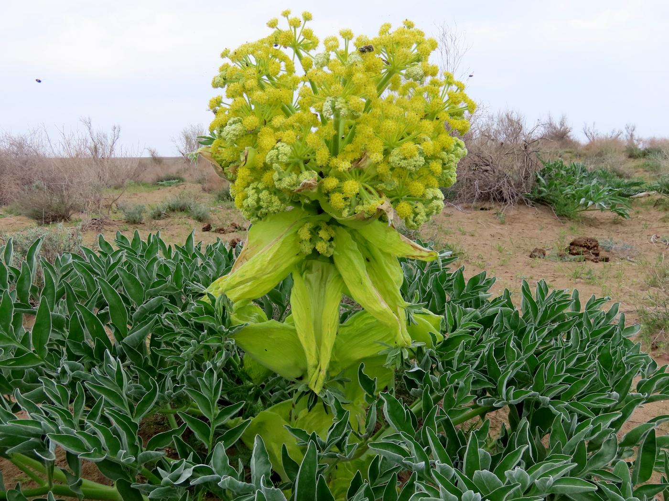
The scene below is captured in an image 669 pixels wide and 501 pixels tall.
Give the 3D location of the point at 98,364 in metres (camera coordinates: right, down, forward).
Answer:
(-0.77, 0.38, 1.63)

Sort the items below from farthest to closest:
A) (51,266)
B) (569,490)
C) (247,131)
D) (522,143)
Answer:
(522,143) → (51,266) → (247,131) → (569,490)

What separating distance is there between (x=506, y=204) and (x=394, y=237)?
8.12 metres

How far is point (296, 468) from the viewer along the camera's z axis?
1.30 meters

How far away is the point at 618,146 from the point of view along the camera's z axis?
17688 millimetres

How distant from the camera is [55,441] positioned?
3.82 feet

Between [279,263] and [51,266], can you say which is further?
[51,266]

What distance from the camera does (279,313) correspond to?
8.69ft

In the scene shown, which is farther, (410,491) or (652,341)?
(652,341)

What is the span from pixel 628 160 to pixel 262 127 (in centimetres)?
1712

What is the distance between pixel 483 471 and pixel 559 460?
24 cm

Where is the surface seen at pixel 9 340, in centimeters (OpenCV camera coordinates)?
(-98, 27, 150)

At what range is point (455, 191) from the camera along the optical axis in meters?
9.46

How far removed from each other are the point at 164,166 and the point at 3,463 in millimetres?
17083

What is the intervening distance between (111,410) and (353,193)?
853 mm

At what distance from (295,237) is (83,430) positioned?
2.60 ft

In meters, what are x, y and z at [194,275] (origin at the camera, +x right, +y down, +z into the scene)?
(-0.63, 0.11, 2.24)

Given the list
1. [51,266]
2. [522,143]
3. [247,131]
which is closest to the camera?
[247,131]

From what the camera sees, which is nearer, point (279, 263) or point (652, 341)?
point (279, 263)

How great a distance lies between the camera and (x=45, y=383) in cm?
138

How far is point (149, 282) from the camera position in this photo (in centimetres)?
210

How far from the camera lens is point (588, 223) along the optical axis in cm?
824

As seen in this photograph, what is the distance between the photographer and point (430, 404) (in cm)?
143
